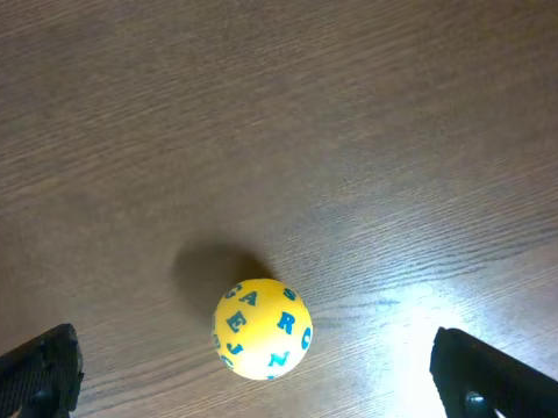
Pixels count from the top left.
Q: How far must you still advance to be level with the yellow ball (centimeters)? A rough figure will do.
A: The yellow ball is 11 centimeters ahead.
